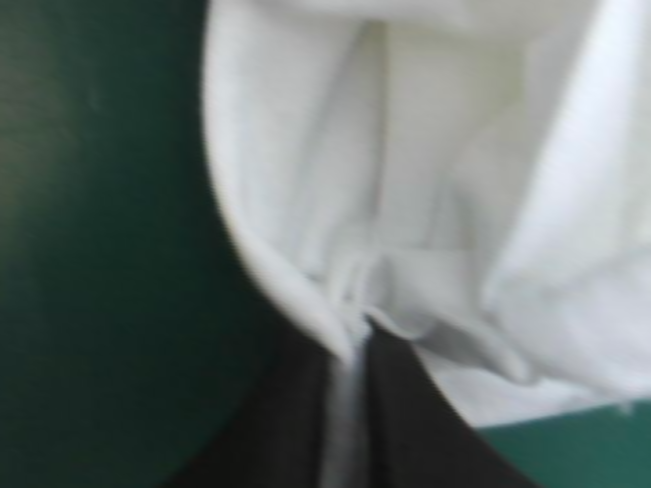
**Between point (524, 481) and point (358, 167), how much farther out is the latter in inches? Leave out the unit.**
1.2

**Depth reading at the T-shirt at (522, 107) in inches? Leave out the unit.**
3.8

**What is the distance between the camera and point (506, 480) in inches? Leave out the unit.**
2.8

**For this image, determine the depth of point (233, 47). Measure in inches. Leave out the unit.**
3.6

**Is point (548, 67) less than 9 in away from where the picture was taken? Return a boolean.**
true

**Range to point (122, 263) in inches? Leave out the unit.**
4.3

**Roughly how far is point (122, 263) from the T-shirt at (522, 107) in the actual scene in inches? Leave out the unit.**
2.7

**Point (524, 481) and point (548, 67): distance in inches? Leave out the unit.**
2.2

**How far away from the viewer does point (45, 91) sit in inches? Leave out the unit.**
3.8

